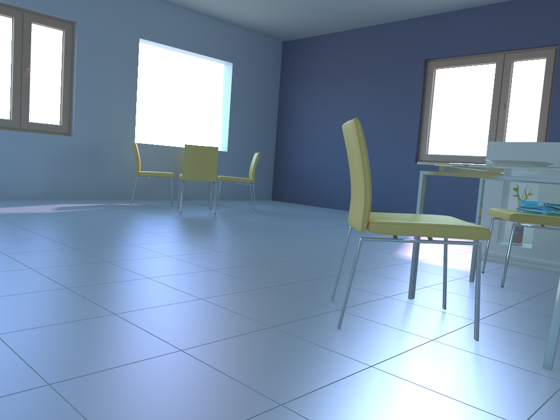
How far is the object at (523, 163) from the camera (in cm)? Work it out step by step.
Opposite edges: (486, 161), (552, 164)
True span ≈ 25.4 cm
Span in pixels = √((552 − 486)² + (164 − 161)²) = 66 px
Focal length ≈ 480 px
Distance from the camera = focal length × true span ÷ span in pixels = 480 × 25.4 ÷ 66 = 184.7 cm
